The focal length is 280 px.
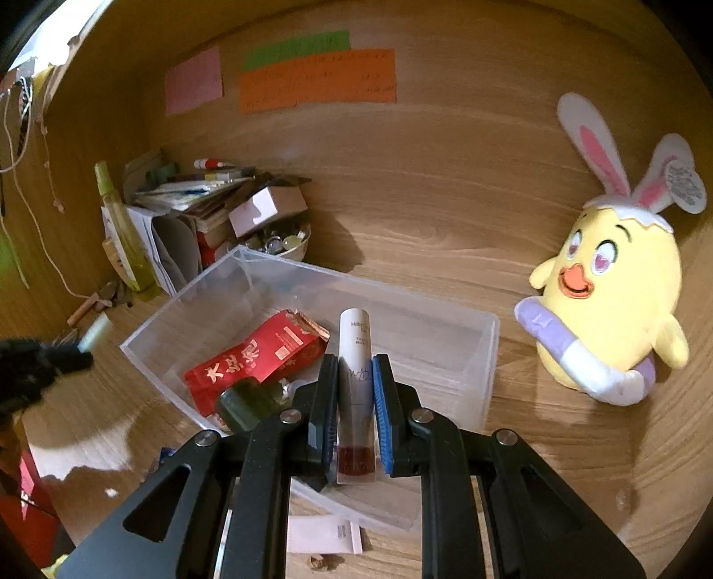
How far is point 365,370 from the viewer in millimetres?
114

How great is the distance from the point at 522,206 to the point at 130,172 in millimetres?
550

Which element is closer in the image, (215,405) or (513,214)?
(215,405)

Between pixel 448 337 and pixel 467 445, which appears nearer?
pixel 467 445

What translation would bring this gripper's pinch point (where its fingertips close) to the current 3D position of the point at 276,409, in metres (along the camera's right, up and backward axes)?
(-0.054, -0.042, -0.046)

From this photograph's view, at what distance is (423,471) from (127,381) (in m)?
0.324

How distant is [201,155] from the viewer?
1.162 feet

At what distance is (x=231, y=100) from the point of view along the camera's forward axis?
0.283 meters

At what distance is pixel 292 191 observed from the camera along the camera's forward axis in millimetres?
323

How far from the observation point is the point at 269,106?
0.276 m

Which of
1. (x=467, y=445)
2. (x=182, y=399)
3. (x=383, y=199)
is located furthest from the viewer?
(x=383, y=199)

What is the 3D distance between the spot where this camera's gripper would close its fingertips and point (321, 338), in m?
0.117

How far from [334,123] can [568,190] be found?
27.2cm

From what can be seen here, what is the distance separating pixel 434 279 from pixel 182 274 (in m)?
0.327

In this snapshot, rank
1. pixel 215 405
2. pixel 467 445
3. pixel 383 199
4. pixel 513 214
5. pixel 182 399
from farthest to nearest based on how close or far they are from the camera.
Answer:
1. pixel 383 199
2. pixel 513 214
3. pixel 182 399
4. pixel 215 405
5. pixel 467 445

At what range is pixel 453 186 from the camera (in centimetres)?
26.8

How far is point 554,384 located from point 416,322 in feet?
0.530

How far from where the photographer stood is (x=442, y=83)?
201 mm

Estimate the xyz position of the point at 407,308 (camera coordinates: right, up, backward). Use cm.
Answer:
(4.5, -1.0, -21.8)

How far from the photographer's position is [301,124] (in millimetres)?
282

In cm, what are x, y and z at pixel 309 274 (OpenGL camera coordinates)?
(-3.7, 1.9, -24.3)

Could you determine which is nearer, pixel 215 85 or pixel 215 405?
pixel 215 405

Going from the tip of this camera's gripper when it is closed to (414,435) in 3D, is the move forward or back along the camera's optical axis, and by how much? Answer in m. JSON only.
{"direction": "back", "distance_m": 0.055}

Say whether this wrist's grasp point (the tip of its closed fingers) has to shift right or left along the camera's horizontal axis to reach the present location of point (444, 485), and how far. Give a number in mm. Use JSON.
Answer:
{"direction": "right", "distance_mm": 20}

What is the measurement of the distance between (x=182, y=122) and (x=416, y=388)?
1.664ft

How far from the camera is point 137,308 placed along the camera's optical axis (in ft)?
1.052

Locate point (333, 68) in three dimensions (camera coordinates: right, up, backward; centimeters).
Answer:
(-2.0, 24.9, -22.5)
